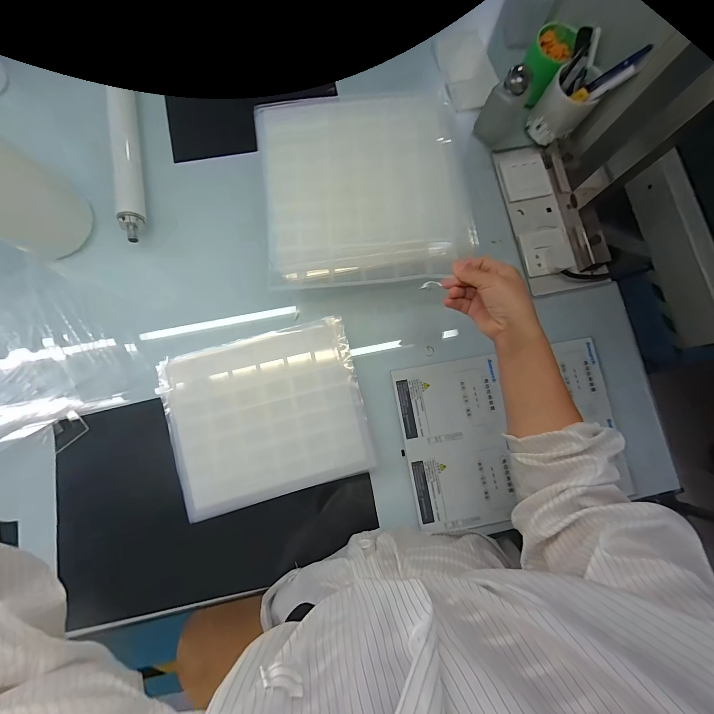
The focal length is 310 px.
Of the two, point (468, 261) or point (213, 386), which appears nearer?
point (468, 261)

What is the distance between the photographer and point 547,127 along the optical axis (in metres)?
0.59

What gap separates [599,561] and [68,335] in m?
0.74

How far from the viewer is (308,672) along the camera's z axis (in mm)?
191

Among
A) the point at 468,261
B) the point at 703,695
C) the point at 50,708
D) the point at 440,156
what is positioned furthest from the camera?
the point at 440,156

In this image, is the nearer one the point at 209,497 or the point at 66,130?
the point at 209,497

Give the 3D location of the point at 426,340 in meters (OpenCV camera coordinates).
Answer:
(0.159, -0.038, 0.707)

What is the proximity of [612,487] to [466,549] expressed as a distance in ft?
0.55

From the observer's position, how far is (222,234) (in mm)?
515

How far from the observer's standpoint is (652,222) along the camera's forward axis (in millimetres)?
633

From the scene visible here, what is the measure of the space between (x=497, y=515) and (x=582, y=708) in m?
0.36

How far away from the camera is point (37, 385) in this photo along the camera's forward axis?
50.3 centimetres

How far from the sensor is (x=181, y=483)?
0.45 metres

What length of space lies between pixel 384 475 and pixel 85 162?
39.18 inches

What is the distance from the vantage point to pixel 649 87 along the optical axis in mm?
473

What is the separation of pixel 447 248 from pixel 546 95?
46.7 cm

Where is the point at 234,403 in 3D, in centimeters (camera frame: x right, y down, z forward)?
(-18.4, 7.0, 46.3)

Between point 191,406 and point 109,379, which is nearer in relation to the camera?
point 191,406

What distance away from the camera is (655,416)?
0.54 m

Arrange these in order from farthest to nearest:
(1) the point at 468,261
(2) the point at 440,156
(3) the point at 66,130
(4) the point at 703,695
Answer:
(3) the point at 66,130
(2) the point at 440,156
(1) the point at 468,261
(4) the point at 703,695

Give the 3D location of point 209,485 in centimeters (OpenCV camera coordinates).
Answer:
(-21.3, 18.5, 44.5)

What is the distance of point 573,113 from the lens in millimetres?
561

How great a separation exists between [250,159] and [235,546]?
0.64 m
